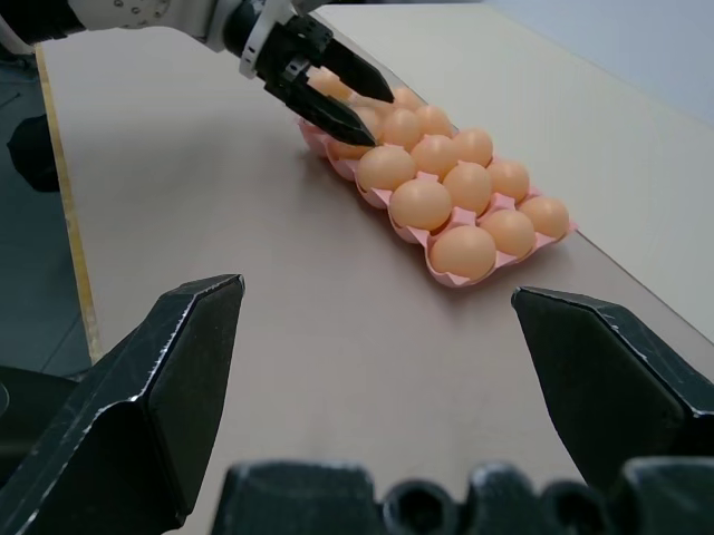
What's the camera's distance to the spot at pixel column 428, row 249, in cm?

30.2 centimetres

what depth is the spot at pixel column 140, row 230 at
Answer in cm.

31.4 centimetres

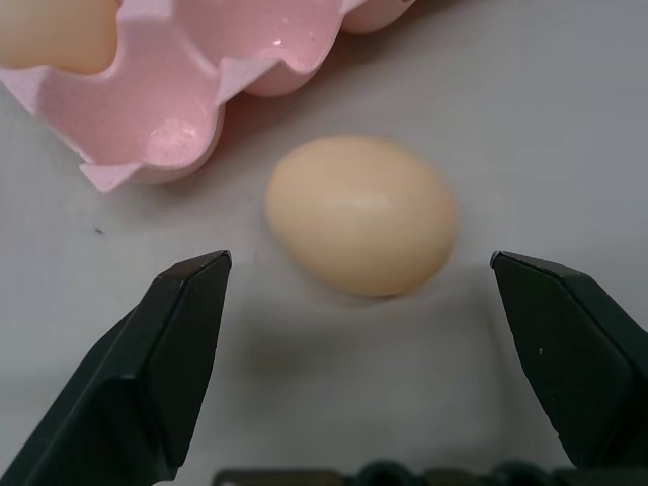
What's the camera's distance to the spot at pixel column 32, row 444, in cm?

5.3 centimetres

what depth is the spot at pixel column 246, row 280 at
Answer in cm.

10.6 centimetres

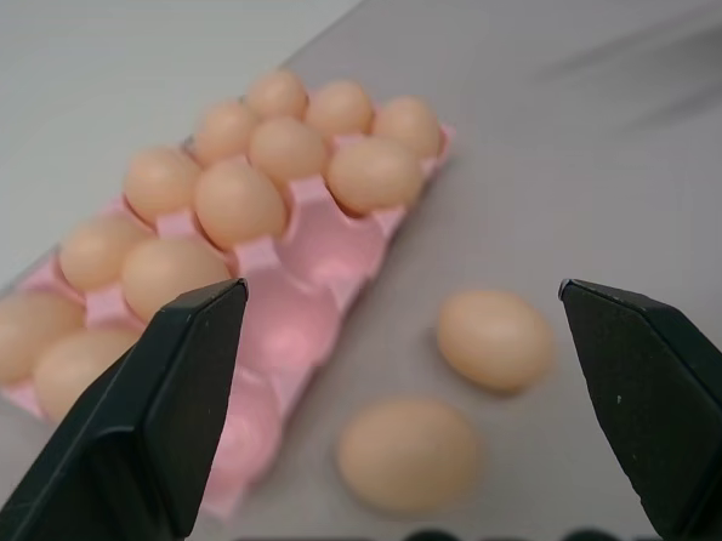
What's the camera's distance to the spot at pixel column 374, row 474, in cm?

14.4 centimetres

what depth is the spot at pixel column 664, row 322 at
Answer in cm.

7.6 centimetres

